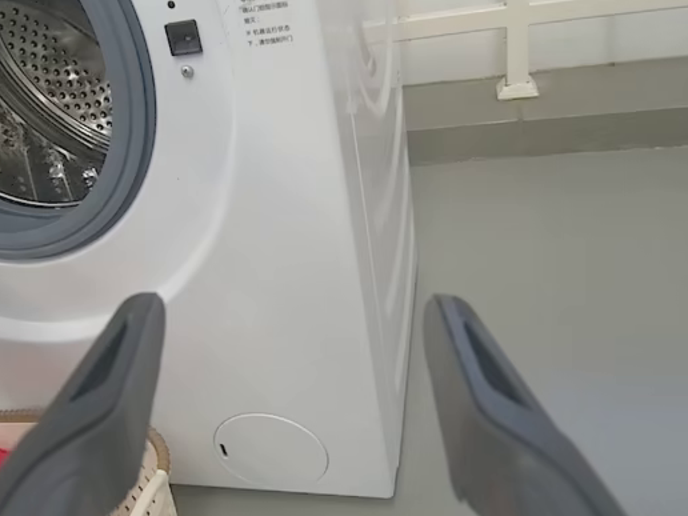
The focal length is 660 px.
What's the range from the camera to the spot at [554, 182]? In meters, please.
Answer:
approx. 1.079 m
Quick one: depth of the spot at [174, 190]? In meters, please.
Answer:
approx. 0.465 m
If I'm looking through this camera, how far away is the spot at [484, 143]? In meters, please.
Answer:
approx. 1.121 m
